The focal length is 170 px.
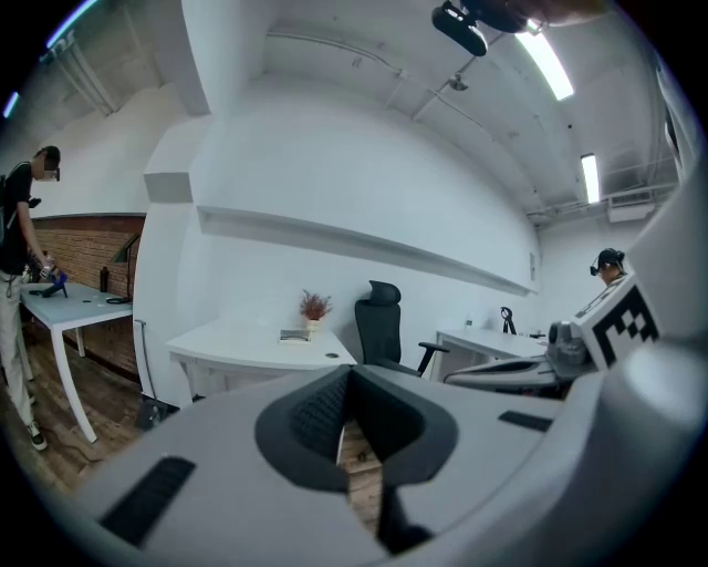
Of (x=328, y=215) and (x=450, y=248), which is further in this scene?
(x=450, y=248)

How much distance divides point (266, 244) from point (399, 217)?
105.2 centimetres

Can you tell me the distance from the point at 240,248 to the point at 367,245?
38.34 inches

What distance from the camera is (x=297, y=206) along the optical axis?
1025mm

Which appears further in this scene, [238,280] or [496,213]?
[496,213]

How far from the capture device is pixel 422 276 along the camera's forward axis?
5.041ft

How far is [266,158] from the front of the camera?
0.942 meters

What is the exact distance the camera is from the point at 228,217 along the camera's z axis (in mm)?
1006

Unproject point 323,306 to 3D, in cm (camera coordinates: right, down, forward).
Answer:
(-19.9, 15.2, 109.8)

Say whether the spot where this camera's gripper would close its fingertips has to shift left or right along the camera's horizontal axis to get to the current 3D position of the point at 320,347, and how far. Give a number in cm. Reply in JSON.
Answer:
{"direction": "left", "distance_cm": 18.0}

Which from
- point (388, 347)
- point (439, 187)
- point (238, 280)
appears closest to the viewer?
point (238, 280)

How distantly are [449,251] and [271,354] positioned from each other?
5.368 feet

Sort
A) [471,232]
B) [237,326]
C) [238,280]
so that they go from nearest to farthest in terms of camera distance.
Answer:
1. [237,326]
2. [238,280]
3. [471,232]

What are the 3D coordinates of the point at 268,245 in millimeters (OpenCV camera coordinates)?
(-611, -274, 1109)

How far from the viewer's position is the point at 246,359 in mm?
541

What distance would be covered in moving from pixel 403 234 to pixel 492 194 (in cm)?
197.0

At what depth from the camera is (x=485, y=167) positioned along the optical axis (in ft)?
6.043

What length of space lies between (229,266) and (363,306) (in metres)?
0.983

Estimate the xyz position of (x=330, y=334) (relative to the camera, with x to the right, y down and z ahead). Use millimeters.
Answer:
(-154, 342, 1075)

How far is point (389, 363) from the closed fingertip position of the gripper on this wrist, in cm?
80.3

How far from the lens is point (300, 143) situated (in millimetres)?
1019

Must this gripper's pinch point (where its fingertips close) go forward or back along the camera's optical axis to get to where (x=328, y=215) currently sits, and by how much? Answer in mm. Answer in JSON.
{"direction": "forward", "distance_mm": 984}

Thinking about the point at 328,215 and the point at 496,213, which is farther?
the point at 496,213

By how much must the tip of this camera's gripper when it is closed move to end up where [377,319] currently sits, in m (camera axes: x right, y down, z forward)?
(0.167, 0.207, 1.073)

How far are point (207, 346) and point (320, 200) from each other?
105.9 centimetres

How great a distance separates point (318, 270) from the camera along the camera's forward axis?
122.4 centimetres

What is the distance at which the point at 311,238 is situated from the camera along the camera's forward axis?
3.969ft
